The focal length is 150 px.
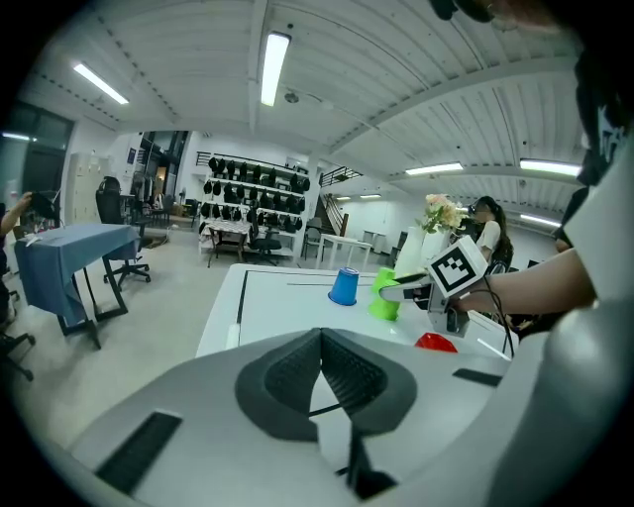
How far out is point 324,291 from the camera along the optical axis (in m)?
0.387

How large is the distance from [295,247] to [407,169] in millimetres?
3021

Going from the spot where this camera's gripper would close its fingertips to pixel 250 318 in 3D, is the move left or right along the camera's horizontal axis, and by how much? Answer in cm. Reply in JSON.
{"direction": "left", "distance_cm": 12.1}

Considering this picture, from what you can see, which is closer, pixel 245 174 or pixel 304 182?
pixel 245 174

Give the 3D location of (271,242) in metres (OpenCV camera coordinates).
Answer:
(-0.804, -0.223, 2.568)

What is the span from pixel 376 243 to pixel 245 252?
13.494 feet

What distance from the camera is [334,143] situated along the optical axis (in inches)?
120.86

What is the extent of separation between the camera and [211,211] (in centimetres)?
242.5

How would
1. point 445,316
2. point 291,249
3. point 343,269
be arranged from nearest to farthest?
point 445,316
point 343,269
point 291,249

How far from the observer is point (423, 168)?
7.443 ft

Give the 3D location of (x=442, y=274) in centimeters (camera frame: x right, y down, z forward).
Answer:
(19.2, 3.1, 18.9)

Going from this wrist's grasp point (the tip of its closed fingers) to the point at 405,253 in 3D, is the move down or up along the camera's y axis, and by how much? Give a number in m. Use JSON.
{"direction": "up", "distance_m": 0.056}

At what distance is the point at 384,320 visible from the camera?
0.975 ft

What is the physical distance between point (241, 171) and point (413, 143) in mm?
3268

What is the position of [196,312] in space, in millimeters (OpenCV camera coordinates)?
(-1140, 547, 1132)

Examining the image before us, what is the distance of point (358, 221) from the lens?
5.226m

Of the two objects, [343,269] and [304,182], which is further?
[304,182]

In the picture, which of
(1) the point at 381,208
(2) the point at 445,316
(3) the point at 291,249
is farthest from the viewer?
(1) the point at 381,208

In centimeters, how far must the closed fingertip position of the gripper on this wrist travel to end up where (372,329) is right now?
20.1

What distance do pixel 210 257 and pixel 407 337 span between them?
2672mm

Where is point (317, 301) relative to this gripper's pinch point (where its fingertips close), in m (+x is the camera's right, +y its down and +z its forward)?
(-0.008, 0.053, 0.219)

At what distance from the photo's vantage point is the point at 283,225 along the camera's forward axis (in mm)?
3063

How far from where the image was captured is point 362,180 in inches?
187.33

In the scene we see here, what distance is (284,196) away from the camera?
2.887 metres

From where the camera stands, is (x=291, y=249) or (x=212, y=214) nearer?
(x=212, y=214)

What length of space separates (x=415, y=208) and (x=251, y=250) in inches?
188.50

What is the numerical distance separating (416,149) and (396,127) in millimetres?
741
